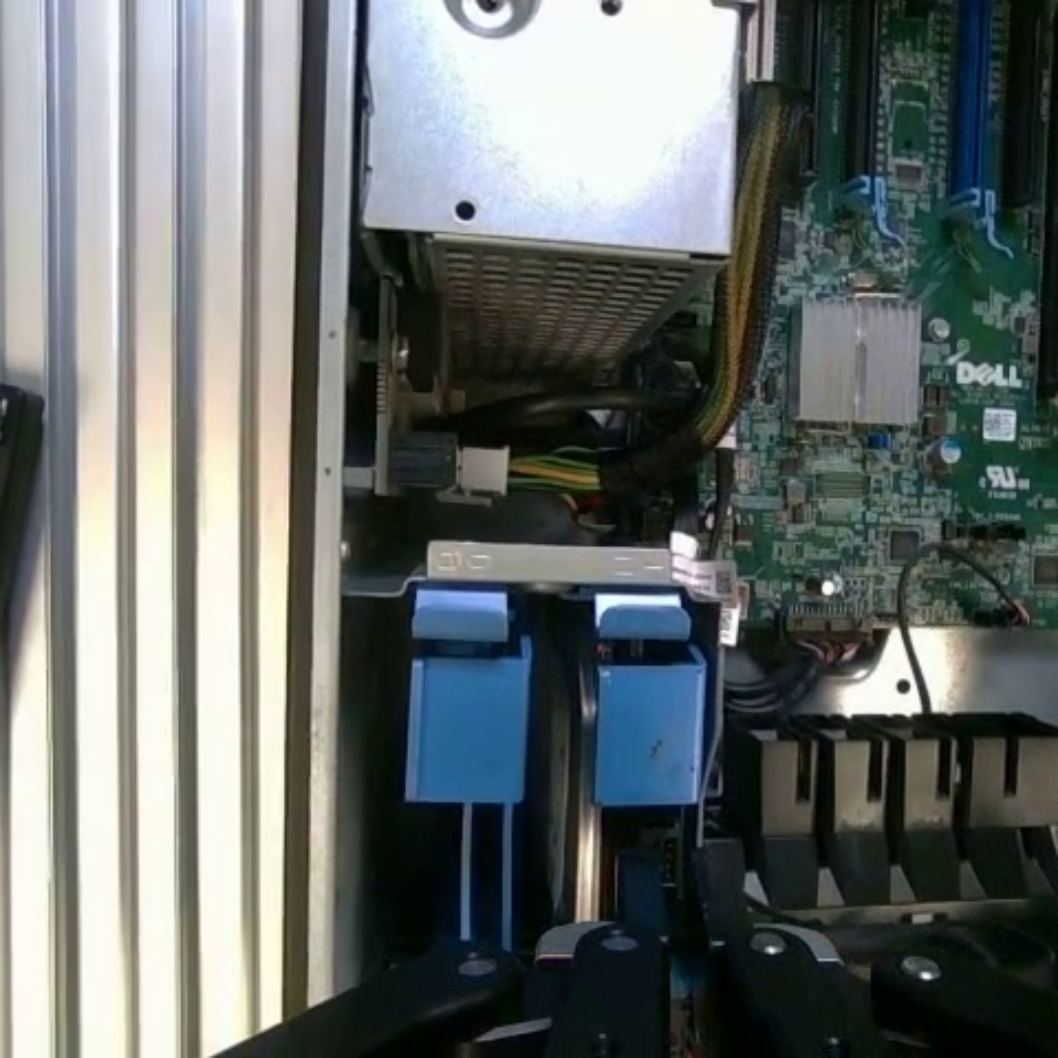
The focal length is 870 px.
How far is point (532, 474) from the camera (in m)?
0.214
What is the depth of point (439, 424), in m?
0.214
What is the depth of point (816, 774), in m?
0.232
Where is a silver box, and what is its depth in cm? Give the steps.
Position in the image: (549, 137)
Edges: (366, 188), (732, 188)
Apparent size = 732 − 366 = 366 px
True size ≈ 6.1 cm
Distance = focal length × true size ÷ apparent size = 870 × 6.1 ÷ 366 = 14.5 cm
